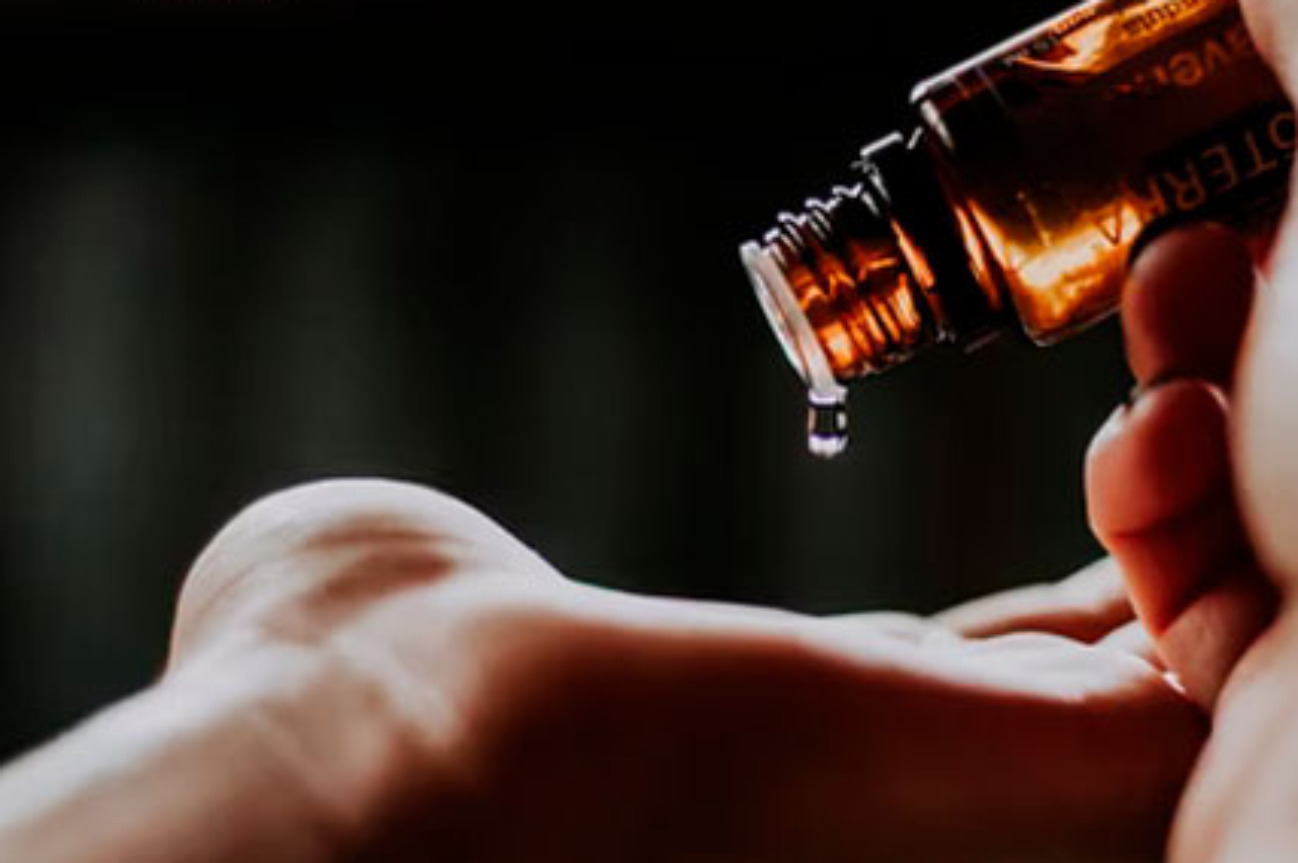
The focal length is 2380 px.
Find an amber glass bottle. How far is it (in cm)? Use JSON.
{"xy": [1035, 183], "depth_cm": 20.1}
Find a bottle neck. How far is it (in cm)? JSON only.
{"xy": [870, 271], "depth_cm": 20.9}
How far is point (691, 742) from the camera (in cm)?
19.7
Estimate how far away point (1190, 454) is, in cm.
20.2
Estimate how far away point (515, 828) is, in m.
0.187
